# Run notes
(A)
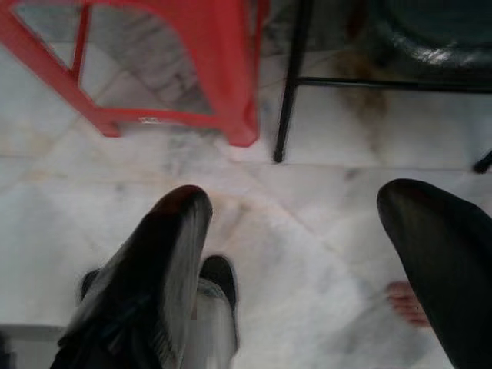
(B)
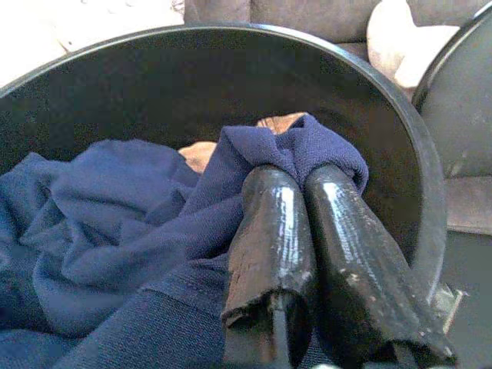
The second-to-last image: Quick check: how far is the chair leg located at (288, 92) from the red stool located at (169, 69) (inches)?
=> 11.8 in.
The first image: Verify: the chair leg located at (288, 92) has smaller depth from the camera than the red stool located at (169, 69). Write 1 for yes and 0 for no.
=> 1
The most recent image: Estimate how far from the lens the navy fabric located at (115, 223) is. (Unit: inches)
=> 7.6 in.
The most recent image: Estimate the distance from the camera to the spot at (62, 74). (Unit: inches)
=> 10.0 in.
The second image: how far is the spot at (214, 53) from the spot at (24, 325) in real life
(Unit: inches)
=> 9.2 in.
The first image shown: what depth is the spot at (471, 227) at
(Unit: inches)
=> 2.6 in.
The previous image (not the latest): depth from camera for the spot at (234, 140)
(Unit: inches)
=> 24.0 in.
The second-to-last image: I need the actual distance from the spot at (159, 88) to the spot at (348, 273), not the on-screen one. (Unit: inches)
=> 21.5 in.
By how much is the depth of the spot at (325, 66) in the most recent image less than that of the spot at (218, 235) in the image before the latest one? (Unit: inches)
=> 15.9 in.
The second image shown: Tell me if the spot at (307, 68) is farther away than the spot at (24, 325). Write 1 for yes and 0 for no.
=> 1
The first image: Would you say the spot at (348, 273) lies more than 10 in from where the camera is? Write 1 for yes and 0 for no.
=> 1
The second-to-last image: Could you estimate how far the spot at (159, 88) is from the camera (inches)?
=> 26.1 in.
